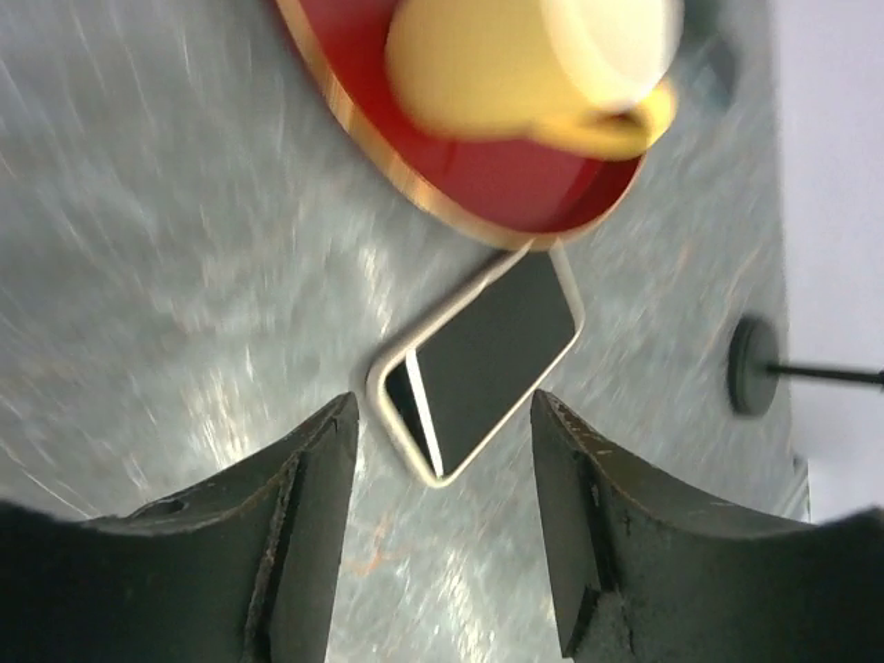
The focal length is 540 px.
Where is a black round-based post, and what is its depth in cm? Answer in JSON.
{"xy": [756, 369], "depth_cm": 56.0}
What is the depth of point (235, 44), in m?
0.209
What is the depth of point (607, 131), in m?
0.254
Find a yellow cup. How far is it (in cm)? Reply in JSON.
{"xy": [562, 75], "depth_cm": 19.0}
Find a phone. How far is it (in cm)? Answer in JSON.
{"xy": [449, 386], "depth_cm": 27.7}
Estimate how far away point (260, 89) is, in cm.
21.6
